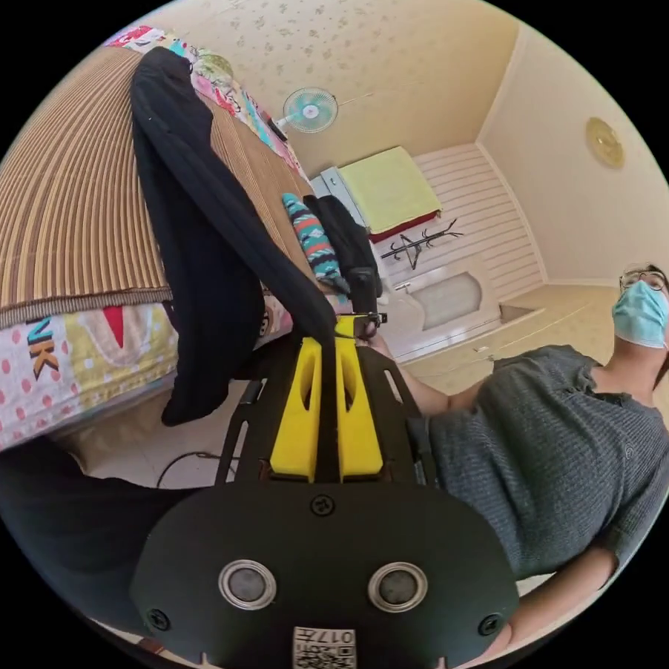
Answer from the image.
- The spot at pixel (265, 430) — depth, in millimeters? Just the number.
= 70
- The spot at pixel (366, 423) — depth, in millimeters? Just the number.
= 74
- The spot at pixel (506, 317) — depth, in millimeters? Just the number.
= 2310
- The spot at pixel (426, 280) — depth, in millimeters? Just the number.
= 2665
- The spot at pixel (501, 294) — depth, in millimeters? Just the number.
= 2400
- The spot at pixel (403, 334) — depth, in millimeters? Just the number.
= 2949
